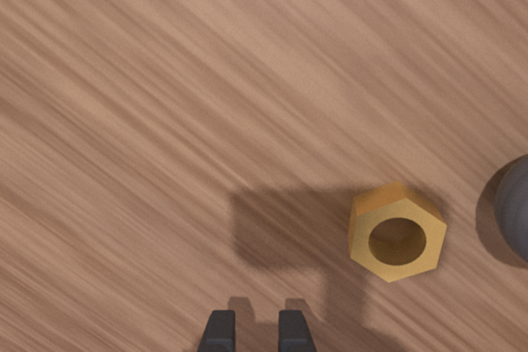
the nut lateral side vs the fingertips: right
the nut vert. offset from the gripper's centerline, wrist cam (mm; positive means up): +27
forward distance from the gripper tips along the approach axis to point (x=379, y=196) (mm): 6
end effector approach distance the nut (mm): 7
